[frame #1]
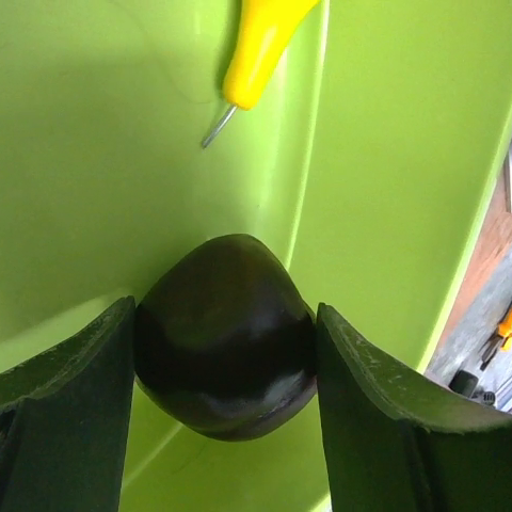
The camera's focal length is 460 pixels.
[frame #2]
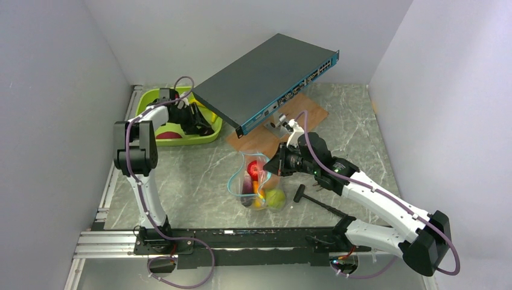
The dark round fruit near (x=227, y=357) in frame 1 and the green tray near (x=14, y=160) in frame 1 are 77 mm apart.
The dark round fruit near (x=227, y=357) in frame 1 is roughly 53 mm across.
